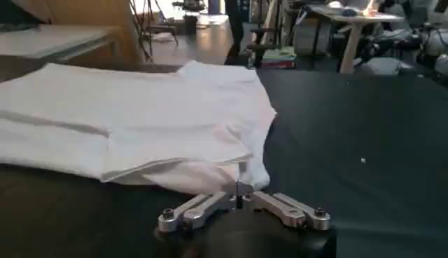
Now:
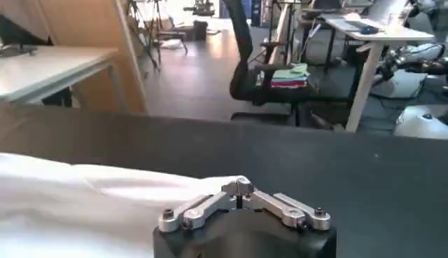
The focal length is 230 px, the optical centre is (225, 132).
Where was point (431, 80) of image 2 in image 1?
[407, 70]
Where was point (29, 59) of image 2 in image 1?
[33, 33]
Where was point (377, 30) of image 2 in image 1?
[356, 13]
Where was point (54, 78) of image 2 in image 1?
[63, 47]
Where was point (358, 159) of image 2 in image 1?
[333, 84]
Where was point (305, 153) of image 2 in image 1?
[292, 81]
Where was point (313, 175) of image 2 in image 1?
[299, 91]
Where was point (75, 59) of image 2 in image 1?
[80, 34]
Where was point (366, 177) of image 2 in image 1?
[339, 92]
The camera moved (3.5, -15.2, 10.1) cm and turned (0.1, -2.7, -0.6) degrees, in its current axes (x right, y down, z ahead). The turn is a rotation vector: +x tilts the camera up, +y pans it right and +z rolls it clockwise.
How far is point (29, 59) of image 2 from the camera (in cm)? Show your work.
Match in image 1: (33, 33)
Lens distortion: small
Without the rotation = (33, 33) rotated by (-0.1, 2.7, 0.6) degrees = (52, 35)
Disparity in y = 35 − 59 = -24 px
Pixels from centre = 35 − 132 = -97 px
Depth = (focal length × move down − pixels from centre × move ahead) / disparity = (230 × (-15.2) − (-97) × 10.1) / (-24) = (-3496 − (-979.7)) / (-24) = -2516.3 / (-24) = 104.8 cm
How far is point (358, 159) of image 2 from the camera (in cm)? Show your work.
Match in image 1: (333, 84)
Lens distortion: small
Without the rotation = (333, 84) rotated by (-0.1, 2.7, 0.6) degrees = (347, 84)
Disparity in y = 84 − 159 = -75 px
Pixels from centre = 84 − 132 = -48 px
Depth = (focal length × move down − pixels from centre × move ahead) / disparity = (230 × (-15.2) − (-48) × 10.1) / (-75) = (-3496 − (-484.8)) / (-75) = -3011.2 / (-75) = 40.1 cm
